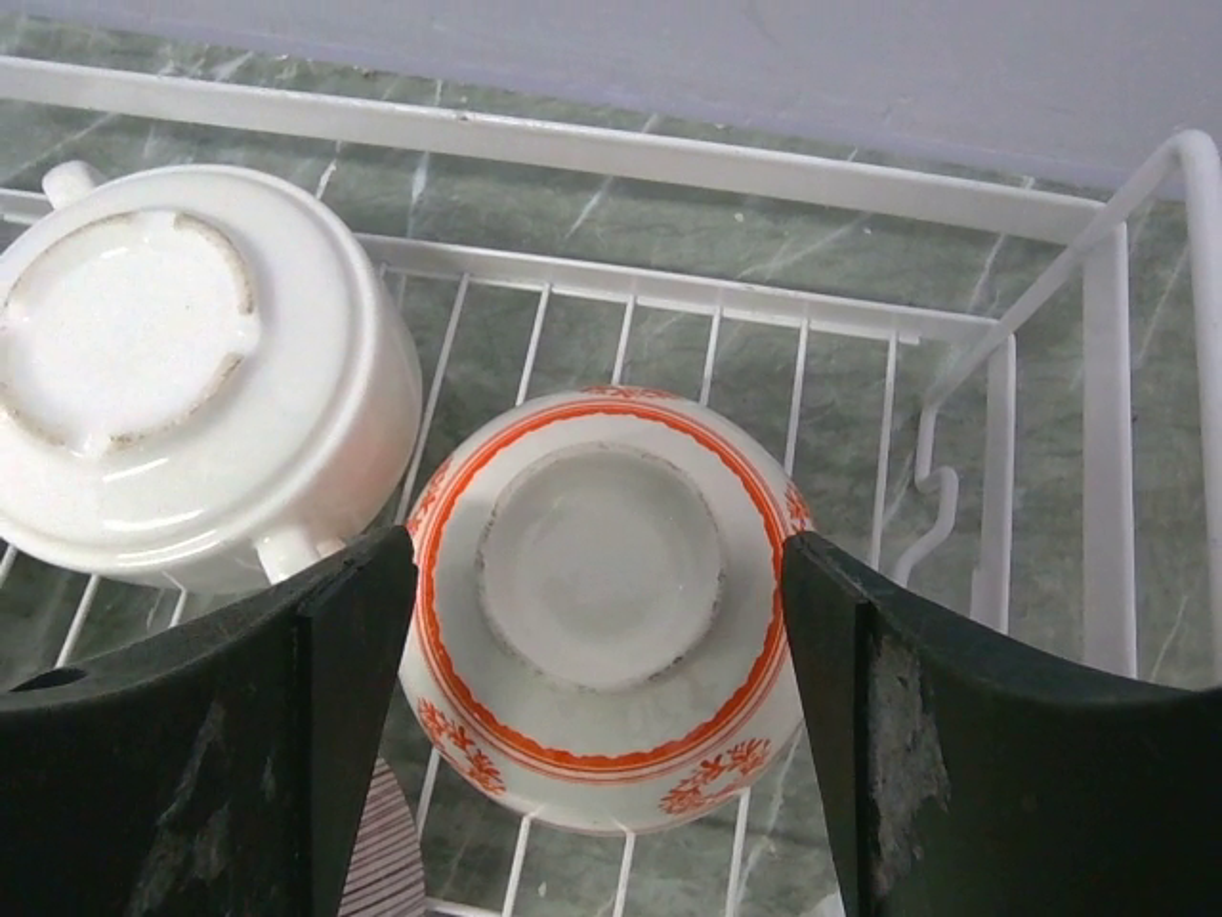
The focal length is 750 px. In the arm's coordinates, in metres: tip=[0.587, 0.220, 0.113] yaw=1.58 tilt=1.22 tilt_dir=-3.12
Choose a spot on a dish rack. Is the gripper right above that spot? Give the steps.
Dish rack: pixel (1093, 230)
Where the gripper would land: (609, 537)
Offset right in the picture ≈ 0.105 m
Offset up in the picture ≈ 0.065 m
Picture right, in the arm's axes = (cos(yaw), sin(yaw)) = (cos(1.58), sin(1.58)) = (-0.009, 1.000)
Picture up, in the arm's axes = (-sin(yaw), cos(yaw)) = (-1.000, -0.009)
Move = offset right * picture right + offset up * picture up = 0.105 * (-0.009, 1.000) + 0.065 * (-1.000, -0.009) = (-0.066, 0.104) m
Target = tip + move = (0.587, 0.220) + (-0.066, 0.104) = (0.521, 0.324) m
Distance to move = sqrt((-0.066)^2 + 0.104^2) = 0.123 m
Lined up (within 0.02 m)? 0.123 >= 0.02, so no
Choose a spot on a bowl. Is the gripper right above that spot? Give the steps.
Bowl: pixel (596, 669)
Where the gripper would land: (609, 537)
Offset right in the picture ≈ -0.002 m
Offset up in the picture ≈ -0.026 m
Picture right, in the arm's axes = (cos(yaw), sin(yaw)) = (cos(1.58), sin(1.58)) = (-0.009, 1.000)
Picture up, in the arm's axes = (-sin(yaw), cos(yaw)) = (-1.000, -0.009)
Move = offset right * picture right + offset up * picture up = -0.002 * (-0.009, 1.000) + (-0.026) * (-1.000, -0.009) = (0.026, -0.002) m
Target = tip + move = (0.587, 0.220) + (0.026, -0.002) = (0.613, 0.218) m
Distance to move = sqrt(0.026^2 + (-0.002)^2) = 0.026 m
Lined up (within 0.02 m)? 0.026 >= 0.02, so no
